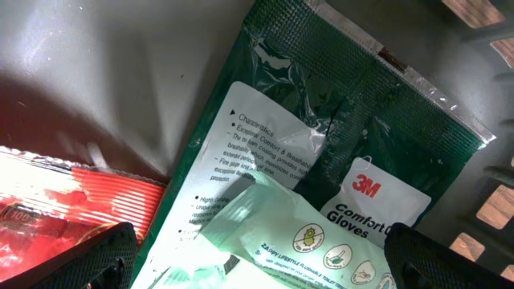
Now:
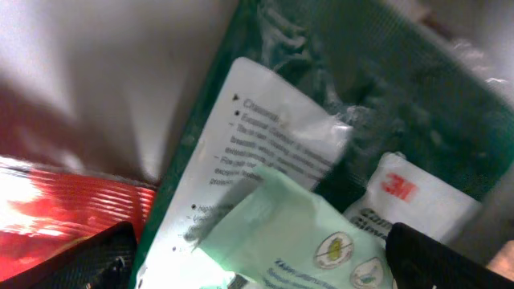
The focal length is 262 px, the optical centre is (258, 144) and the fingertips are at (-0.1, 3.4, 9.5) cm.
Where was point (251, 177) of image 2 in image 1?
[244, 176]
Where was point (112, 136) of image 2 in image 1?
[133, 141]
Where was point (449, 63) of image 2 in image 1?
[403, 86]
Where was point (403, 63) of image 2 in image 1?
[366, 85]
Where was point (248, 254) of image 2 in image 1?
[240, 239]
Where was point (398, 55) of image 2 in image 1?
[361, 79]
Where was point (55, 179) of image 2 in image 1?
[88, 175]
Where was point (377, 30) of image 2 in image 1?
[344, 59]
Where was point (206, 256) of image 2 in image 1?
[206, 240]
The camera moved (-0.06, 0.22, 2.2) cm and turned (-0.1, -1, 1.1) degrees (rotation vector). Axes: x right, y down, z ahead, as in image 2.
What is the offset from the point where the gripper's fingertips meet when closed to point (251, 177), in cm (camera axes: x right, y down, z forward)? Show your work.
In image 1: (244, 176)
Lens distortion: small
With the camera's turn undone = (244, 176) rotated by (0.1, 1, -1.1) degrees = (249, 176)
Parallax in x = 249 - 251 = -2 px, too small to triangulate
Estimated depth ≈ 8.3 cm
Right of the camera = (x - centre x) * depth / focal length = (251 - 258) * 8.3 / 262 = -0.2 cm
Down from the camera = (y - centre y) * depth / focal length = (177 - 144) * 8.3 / 262 = 1.0 cm
Offset = (right, down, depth) - fingertips = (-0.2, 1.0, 8.3) - (-0.1, 3.4, 9.5) = (-0.1, -2.4, -1.2) cm
Between the fingers? no
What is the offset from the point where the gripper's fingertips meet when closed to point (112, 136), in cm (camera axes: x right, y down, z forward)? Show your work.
In image 1: (133, 141)
Lens distortion: small
With the camera's turn undone = (133, 141) rotated by (0.1, 1, -1.1) degrees = (139, 143)
Parallax in x = 139 - 112 = 27 px
Pixels from centre = 139 - 258 = -119 px
Depth = (focal length * move right - pixels from centre * move ahead) / parallax = (262 * (-0.06) - (-119) * 2.2) / 27 = (-15.72 - (-261.8)) / 27 = 246.08 / 27 = 9.1 cm
Right of the camera = (x - centre x) * depth / focal length = (112 - 258) * 9.1 / 262 = -5.1 cm
Down from the camera = (y - centre y) * depth / focal length = (136 - 144) * 9.1 / 262 = -0.3 cm
Offset = (right, down, depth) - fingertips = (-5.1, -0.3, 9.1) - (-0.1, 3.4, 9.5) = (-5.0, -3.7, -0.4) cm
Between the fingers? no
